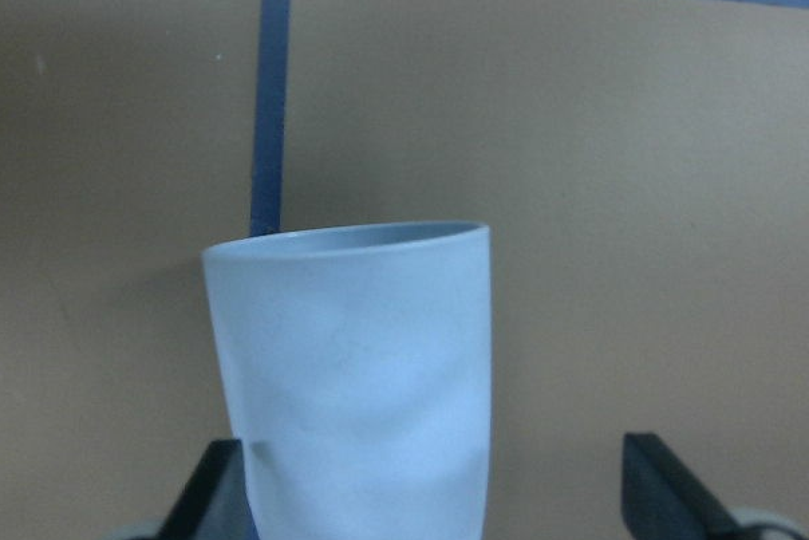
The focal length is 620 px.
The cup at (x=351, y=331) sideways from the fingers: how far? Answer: 1.9 centimetres left
